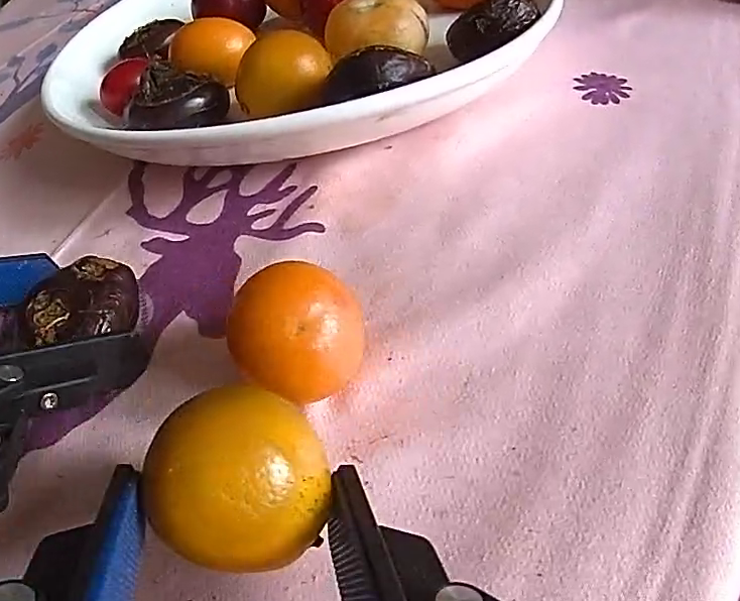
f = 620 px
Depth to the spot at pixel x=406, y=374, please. 6.5 inches
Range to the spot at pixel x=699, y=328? 6.2 inches
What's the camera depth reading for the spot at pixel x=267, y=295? 5.5 inches
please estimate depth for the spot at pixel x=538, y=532 5.0 inches
